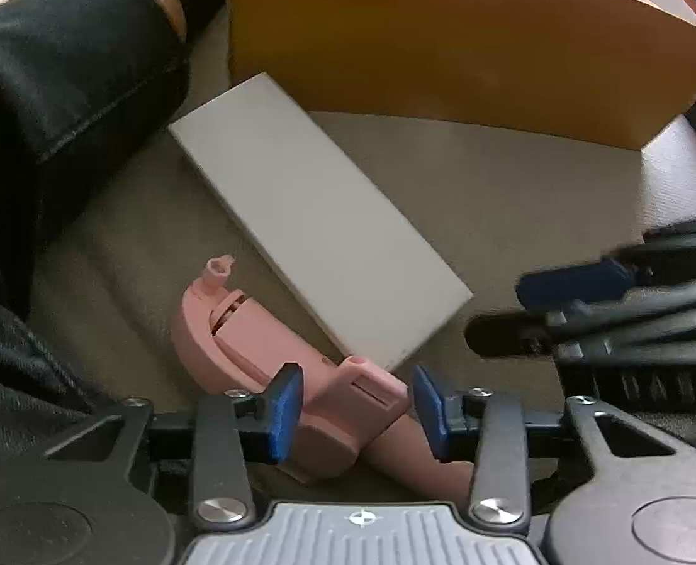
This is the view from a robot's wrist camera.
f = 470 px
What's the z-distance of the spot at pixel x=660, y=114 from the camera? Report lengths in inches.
10.3 inches
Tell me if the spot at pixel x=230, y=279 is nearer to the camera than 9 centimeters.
no
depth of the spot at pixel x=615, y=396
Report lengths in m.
0.109 meters
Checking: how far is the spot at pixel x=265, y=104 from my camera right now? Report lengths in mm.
225 millimeters
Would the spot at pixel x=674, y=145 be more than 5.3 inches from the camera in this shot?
yes
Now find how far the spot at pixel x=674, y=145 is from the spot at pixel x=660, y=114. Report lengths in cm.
8.7 centimeters
